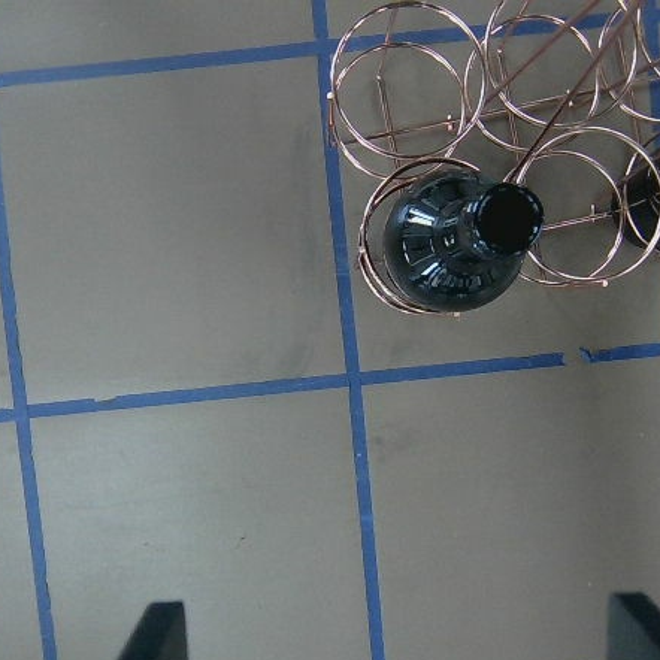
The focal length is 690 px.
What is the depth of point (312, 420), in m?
0.510
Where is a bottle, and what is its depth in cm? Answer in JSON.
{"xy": [462, 230], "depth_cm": 26.7}
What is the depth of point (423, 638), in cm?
52.0
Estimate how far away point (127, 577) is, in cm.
51.5
